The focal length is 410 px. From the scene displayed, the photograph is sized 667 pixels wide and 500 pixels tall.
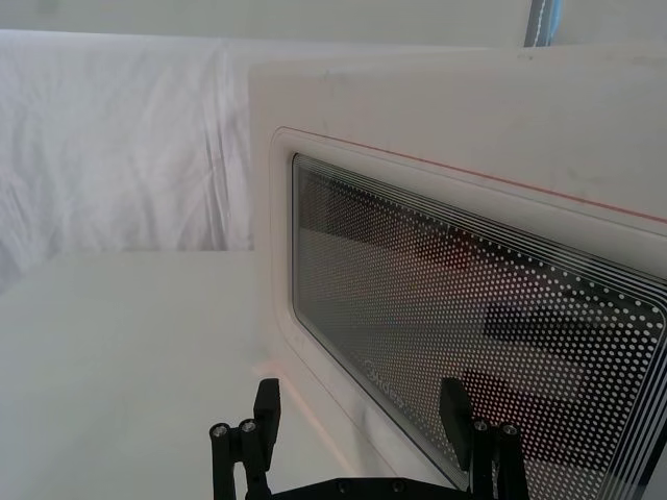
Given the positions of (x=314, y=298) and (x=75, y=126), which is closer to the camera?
(x=314, y=298)

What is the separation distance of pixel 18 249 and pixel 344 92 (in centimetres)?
70.2

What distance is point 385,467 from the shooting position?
0.244 meters

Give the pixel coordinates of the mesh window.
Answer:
(489, 314)

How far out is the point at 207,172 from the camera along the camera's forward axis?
654 millimetres

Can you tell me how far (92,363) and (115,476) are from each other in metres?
0.140

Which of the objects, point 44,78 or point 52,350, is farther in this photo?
point 44,78

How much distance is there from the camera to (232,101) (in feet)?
2.043

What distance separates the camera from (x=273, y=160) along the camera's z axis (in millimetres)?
292

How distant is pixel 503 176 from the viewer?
140 mm

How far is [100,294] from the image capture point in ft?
1.632

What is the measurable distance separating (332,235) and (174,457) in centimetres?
19.5

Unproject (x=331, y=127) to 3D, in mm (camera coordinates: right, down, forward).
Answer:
(-3, -67, 225)

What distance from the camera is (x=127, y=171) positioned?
641 millimetres

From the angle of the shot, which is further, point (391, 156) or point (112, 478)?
point (112, 478)

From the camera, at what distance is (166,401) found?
0.339 metres

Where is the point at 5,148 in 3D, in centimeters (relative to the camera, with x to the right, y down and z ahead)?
(-49.7, -15.5, 61.4)
